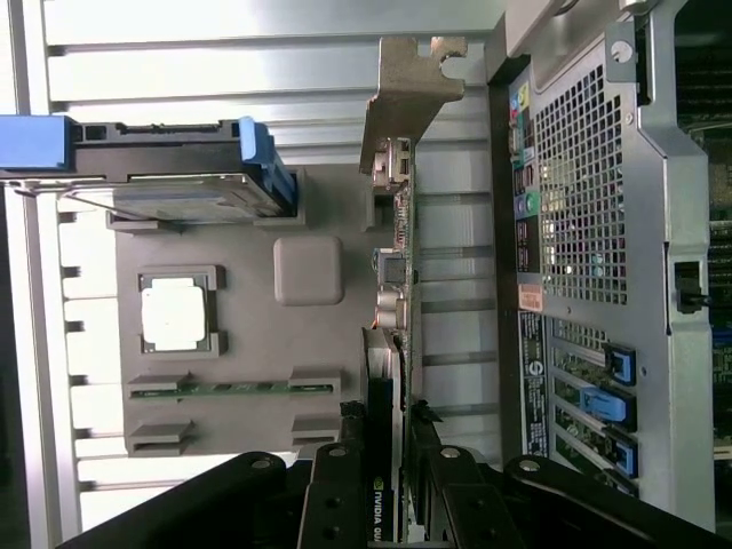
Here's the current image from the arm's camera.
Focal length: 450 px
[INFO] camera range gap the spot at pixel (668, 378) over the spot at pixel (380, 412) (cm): 4
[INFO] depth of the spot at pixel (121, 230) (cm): 30
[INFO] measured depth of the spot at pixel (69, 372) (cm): 33
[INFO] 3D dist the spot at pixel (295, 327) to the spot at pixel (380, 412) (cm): 20
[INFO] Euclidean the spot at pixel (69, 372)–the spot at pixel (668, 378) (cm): 37
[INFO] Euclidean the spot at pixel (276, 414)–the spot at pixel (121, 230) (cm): 17
